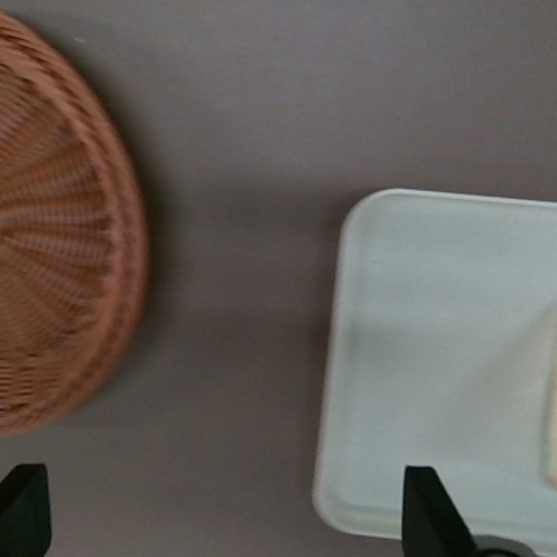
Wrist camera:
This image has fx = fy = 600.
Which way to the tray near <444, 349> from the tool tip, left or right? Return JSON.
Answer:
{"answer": "right"}
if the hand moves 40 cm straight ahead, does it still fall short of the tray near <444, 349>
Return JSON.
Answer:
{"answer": false}
